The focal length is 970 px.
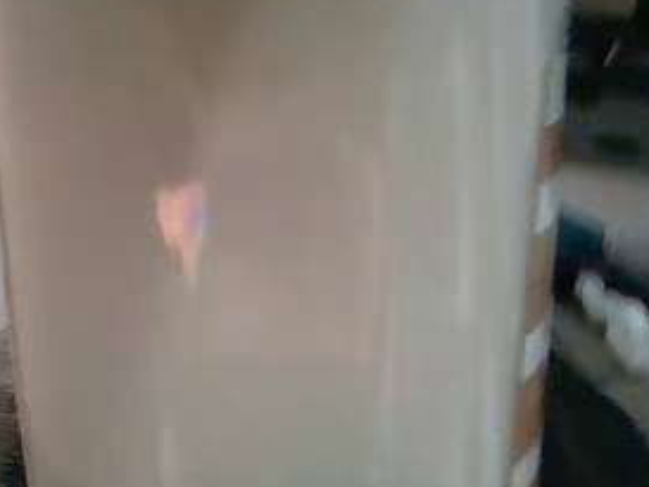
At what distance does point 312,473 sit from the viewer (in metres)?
0.06

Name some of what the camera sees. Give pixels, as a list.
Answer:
- bottle (269, 291)

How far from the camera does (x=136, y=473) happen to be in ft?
0.18

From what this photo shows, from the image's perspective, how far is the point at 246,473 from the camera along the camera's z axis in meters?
0.06

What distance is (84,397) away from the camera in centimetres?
5.6

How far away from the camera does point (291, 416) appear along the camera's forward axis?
0.180 feet

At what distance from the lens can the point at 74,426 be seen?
0.186 ft
